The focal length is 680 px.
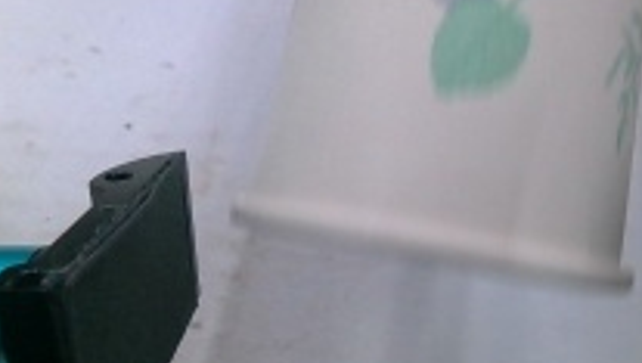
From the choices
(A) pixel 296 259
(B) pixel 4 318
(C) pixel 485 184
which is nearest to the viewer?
(B) pixel 4 318

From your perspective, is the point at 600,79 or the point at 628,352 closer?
the point at 600,79

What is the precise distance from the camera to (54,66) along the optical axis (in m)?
0.279

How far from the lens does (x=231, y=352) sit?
0.674 feet

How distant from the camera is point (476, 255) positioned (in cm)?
9.2

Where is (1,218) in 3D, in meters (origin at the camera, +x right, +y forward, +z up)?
(-0.108, 0.239, -0.013)

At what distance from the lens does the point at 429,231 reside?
0.093 m

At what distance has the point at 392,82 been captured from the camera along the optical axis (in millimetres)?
101

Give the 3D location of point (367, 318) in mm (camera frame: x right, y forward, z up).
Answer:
(15, 208, -42)

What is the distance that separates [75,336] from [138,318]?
0.015 m

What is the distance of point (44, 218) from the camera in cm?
23.8

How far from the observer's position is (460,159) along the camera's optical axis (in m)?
0.096

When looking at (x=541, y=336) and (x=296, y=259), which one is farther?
(x=296, y=259)

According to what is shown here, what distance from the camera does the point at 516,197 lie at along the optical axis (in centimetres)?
9.4

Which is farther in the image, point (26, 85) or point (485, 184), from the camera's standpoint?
point (26, 85)

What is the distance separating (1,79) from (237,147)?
0.103 metres

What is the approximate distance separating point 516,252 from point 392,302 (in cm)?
12.1

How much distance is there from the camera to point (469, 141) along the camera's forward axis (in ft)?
0.315

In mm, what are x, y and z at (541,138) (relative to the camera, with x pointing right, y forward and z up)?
(32, 96, 6)

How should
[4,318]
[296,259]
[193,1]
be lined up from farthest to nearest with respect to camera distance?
[193,1] → [296,259] → [4,318]

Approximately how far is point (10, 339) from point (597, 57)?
8.7 cm

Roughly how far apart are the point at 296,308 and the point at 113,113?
109 millimetres

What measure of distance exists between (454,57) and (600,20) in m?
0.024
